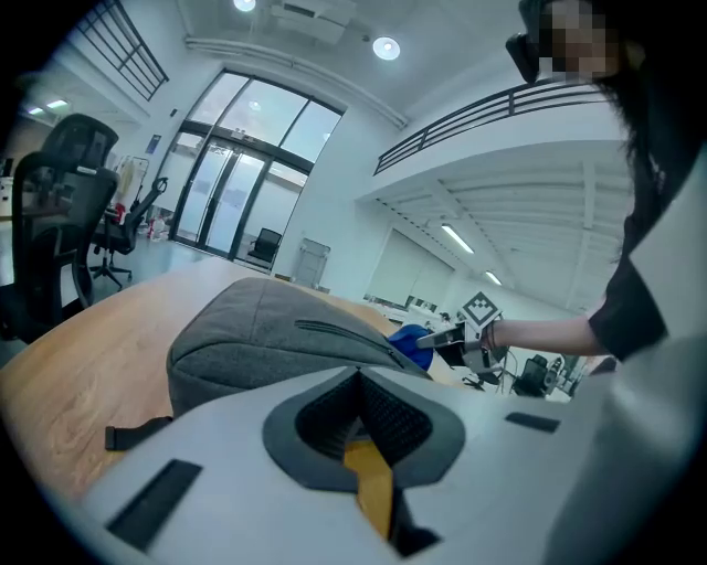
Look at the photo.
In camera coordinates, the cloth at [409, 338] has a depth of 376 mm.
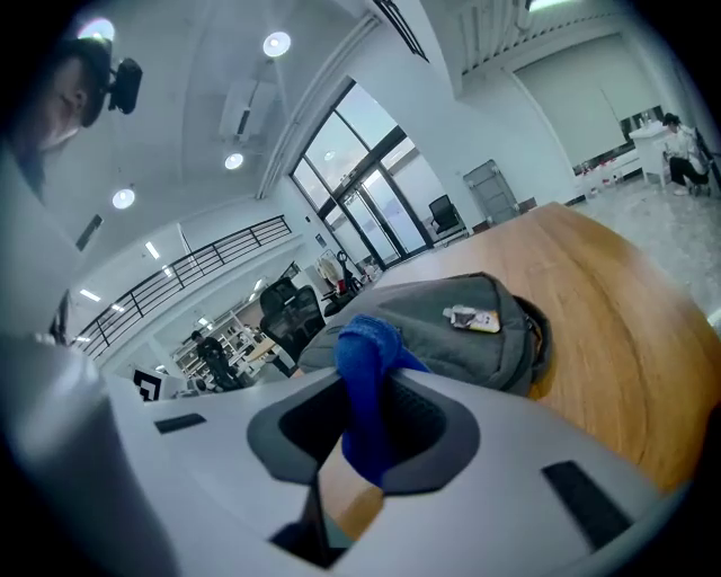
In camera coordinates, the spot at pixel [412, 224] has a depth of 4066 mm.
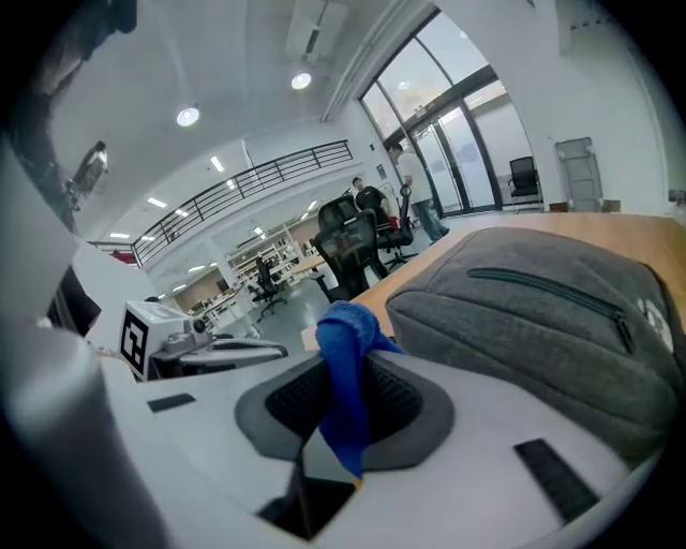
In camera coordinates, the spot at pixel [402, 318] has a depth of 206 mm.
